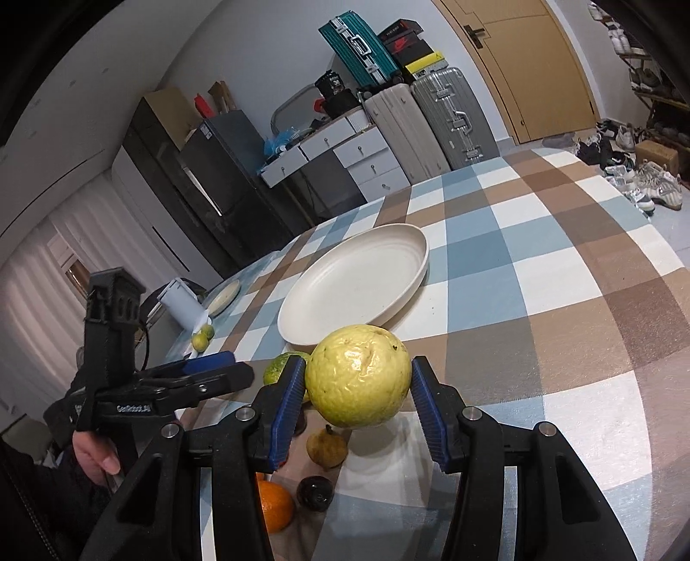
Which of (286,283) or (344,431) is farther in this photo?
(286,283)

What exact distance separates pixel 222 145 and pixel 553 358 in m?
2.31

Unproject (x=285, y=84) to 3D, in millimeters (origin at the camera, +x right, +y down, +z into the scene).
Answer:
(-609, -1822, 1637)

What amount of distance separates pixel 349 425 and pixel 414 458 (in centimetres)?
6.9

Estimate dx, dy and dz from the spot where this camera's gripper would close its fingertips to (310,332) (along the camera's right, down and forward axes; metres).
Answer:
(-0.054, 0.002, 0.165)

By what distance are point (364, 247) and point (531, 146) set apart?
1995mm

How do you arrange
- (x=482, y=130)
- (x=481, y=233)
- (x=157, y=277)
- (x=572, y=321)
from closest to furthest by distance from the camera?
(x=572, y=321) < (x=481, y=233) < (x=482, y=130) < (x=157, y=277)

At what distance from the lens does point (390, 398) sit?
100 millimetres

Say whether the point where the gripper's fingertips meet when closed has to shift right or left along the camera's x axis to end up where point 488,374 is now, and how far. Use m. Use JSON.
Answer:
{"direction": "right", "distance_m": 0.084}

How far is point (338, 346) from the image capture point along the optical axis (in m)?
0.11

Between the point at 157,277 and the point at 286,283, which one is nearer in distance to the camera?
the point at 286,283

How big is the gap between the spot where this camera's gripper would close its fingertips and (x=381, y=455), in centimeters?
7.0

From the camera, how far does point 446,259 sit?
0.27 m

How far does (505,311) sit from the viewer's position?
178 mm

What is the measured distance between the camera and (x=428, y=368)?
0.10 meters

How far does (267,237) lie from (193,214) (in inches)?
39.49

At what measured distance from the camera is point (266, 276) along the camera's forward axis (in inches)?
22.66

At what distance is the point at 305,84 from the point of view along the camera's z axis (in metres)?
1.62

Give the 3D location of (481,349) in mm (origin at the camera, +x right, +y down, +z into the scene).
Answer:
(87, 36, 169)

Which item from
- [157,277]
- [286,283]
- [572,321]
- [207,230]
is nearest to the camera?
[572,321]

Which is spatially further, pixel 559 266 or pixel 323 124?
pixel 323 124

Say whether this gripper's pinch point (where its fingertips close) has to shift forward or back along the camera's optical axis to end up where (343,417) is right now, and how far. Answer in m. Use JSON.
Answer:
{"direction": "back", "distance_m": 0.031}

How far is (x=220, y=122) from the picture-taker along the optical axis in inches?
63.74

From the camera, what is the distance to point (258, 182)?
190.6 cm

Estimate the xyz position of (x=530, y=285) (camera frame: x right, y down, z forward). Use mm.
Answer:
(139, -11, 180)

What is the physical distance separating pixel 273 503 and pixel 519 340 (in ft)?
0.65

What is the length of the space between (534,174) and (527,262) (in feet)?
0.69
